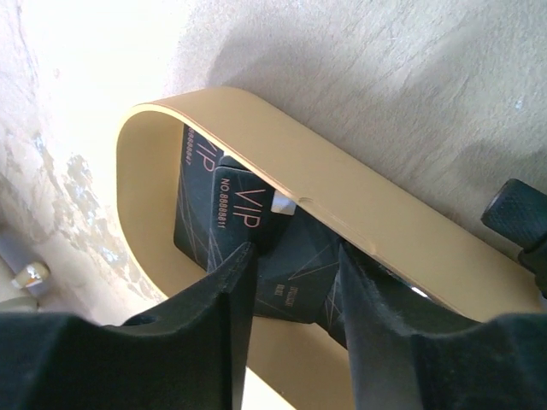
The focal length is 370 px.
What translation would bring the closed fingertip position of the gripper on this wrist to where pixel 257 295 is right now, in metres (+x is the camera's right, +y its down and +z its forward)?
(-0.017, 0.022, 0.015)

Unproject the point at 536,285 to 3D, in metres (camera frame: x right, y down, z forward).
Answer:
(0.078, 0.024, 0.103)

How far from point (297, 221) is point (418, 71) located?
2.59 inches

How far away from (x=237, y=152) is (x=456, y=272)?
7.1cm

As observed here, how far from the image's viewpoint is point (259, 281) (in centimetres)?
15.9

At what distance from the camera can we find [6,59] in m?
0.268

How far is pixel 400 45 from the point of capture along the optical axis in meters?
0.112

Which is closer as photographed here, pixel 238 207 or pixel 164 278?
pixel 238 207

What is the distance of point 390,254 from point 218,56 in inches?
4.32

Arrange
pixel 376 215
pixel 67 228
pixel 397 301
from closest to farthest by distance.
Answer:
1. pixel 397 301
2. pixel 376 215
3. pixel 67 228

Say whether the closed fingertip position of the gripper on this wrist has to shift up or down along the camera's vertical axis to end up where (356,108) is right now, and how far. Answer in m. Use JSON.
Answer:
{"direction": "up", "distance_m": 0.052}

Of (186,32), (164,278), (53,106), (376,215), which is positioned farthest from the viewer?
(53,106)

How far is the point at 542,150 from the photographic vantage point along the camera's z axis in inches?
3.93

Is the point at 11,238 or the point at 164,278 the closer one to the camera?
the point at 164,278

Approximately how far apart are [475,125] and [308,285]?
9.0 centimetres

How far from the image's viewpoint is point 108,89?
0.695 feet

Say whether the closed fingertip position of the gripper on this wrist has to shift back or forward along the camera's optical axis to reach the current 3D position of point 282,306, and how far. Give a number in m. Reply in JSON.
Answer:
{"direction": "forward", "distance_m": 0.020}

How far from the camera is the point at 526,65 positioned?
94 millimetres

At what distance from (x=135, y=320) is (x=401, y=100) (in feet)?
0.326

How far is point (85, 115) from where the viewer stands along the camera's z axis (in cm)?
24.0

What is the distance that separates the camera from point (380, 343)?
6.5 centimetres

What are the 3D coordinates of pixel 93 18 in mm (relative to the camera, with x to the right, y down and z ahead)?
(-90, -94, 194)

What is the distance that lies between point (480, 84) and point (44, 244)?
16.87 inches

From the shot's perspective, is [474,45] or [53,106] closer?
[474,45]

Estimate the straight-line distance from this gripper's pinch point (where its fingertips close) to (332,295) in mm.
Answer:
29

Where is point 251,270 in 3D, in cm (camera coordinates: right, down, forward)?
(-0.7, 2.2, 12.6)

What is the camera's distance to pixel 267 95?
0.491 feet
